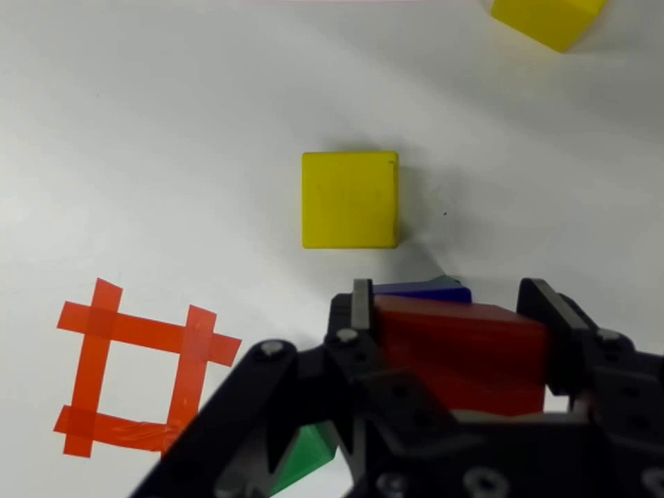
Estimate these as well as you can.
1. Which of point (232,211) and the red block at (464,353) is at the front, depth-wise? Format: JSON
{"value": "red block at (464,353)"}
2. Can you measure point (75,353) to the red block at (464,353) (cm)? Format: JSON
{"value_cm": 26.8}
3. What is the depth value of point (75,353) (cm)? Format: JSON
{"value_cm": 31.1}
